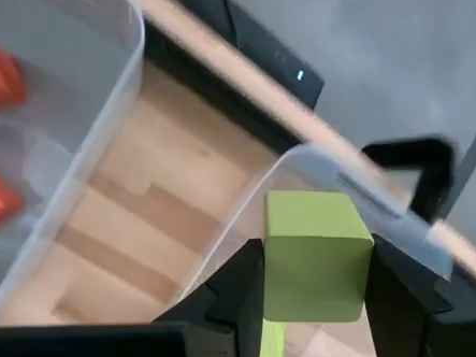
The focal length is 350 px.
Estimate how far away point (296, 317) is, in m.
0.101
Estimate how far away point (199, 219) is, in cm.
26.7
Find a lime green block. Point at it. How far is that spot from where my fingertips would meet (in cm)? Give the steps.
Where the fingertips would meet: at (311, 251), depth ≈ 10.9 cm
Lime green block: at (319, 241), depth ≈ 9.2 cm
Ahead = object depth − fingertip depth = 9.2 − 10.9 = -1.7 cm
Right of the fingertips ≈ 0.1 cm
Down from the fingertips ≈ -0.6 cm
Distance = √(ahead² + right² + down²) = √((-1.7)² + 0.1² + (-0.6)²) = 1.8 cm
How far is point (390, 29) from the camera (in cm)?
129.3
